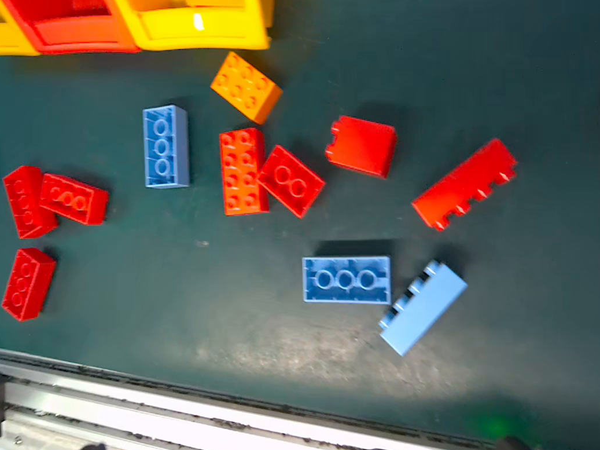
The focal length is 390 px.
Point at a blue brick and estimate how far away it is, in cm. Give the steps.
Location: (431, 293)
Edge pixels: (388, 343), (451, 271)
Size in pixels = sqrt((451 - 388)^2 + (343 - 271)^2) = 96 px
Real size: about 6.1 cm
Depth = focal length * real size / size in pixels = 390 * 6.1 / 96 = 24.8 cm
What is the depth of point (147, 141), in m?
0.341
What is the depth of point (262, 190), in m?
0.318
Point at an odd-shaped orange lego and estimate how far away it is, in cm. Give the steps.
Location: (243, 86)
Edge pixels: (220, 69), (272, 108)
Size in pixels = sqrt((272 - 220)^2 + (108 - 69)^2) = 65 px
Real size: about 5.3 cm
Depth = focal length * real size / size in pixels = 390 * 5.3 / 65 = 31.8 cm
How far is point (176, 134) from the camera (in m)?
0.333
